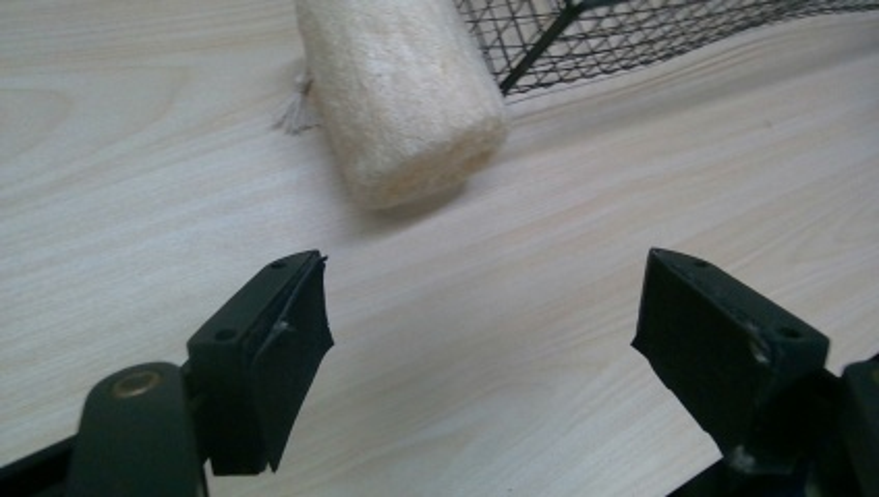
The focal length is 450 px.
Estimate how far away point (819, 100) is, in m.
0.285
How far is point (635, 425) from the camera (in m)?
0.218
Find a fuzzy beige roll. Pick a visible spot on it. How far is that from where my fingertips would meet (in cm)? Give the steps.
Where the fingertips would meet: pixel (478, 278), depth ≈ 11.4 cm
Fuzzy beige roll: pixel (407, 96), depth ≈ 14.0 cm
Ahead = object depth − fingertip depth = 14.0 − 11.4 = 2.6 cm
Right of the fingertips ≈ -2.0 cm
Down from the fingertips ≈ -5.5 cm
Straight-line distance = √(ahead² + right² + down²) = √(2.6² + (-2.0)² + (-5.5)²) = 6.4 cm
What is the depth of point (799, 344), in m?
0.063
